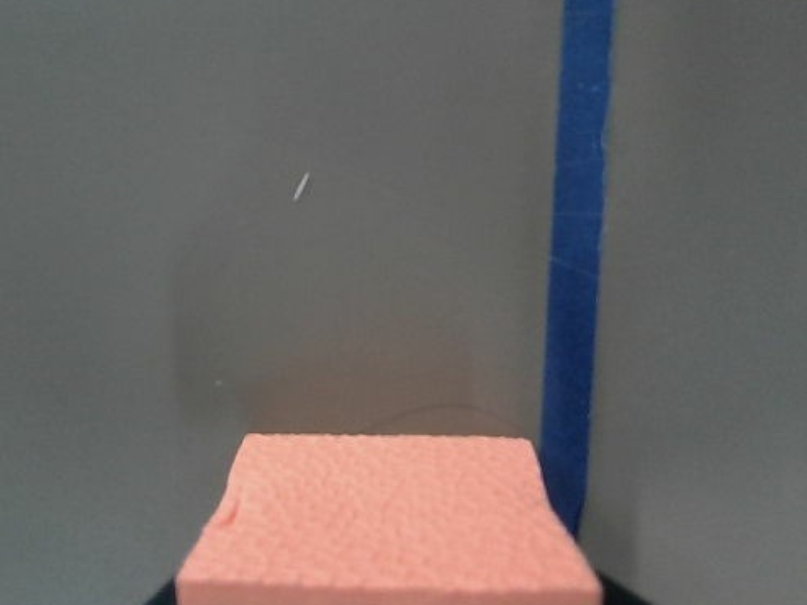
Is the orange block within a radius of 0.037m around the gripper fingertips? Return a boolean. False
